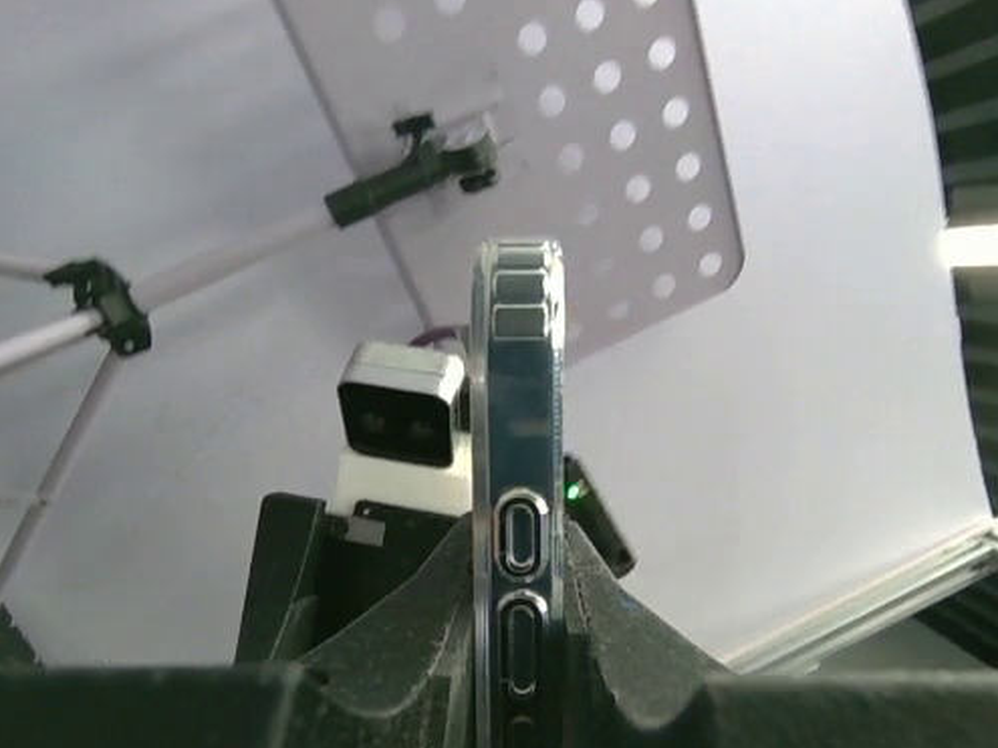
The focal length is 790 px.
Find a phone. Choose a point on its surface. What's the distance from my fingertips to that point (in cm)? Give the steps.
Where the fingertips would meet: pixel (521, 536), depth ≈ 14.9 cm
Phone: pixel (517, 311), depth ≈ 9.4 cm
Forward = object depth − fingertip depth = 9.4 − 14.9 = -5.5 cm
Right of the fingertips ≈ 0.0 cm
Down from the fingertips ≈ -3.3 cm
Distance = √(forward² + right² + down²) = √((-5.5)² + 0.0² + (-3.3)²) = 6.4 cm
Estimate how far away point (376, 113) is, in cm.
52.9
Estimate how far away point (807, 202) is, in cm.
74.9
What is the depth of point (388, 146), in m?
0.541
